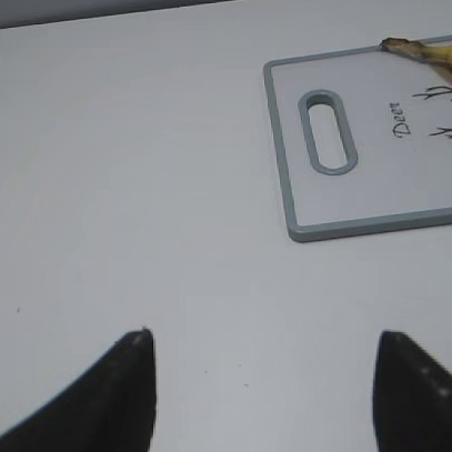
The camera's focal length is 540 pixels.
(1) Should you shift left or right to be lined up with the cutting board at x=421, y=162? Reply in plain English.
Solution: Relative to the end effector, the cutting board at x=421, y=162 falls on the right.
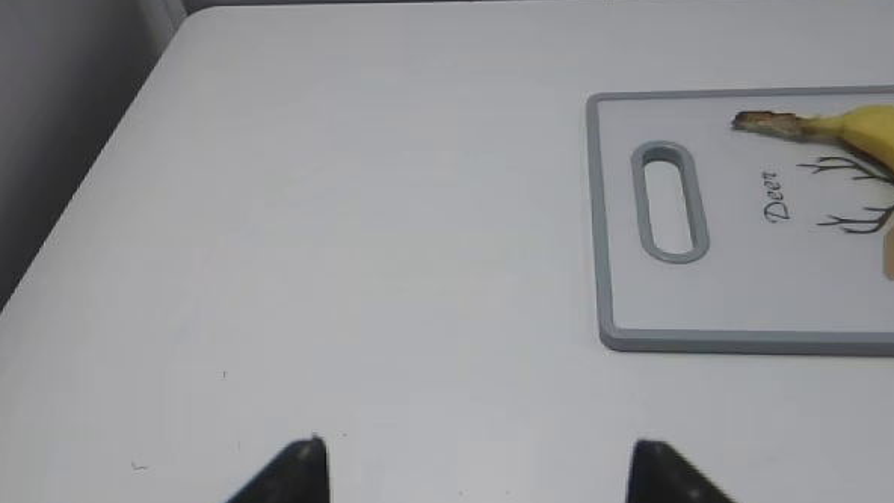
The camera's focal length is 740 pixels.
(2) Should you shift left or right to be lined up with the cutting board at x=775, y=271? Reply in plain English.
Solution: Relative to the end effector, the cutting board at x=775, y=271 falls on the right.
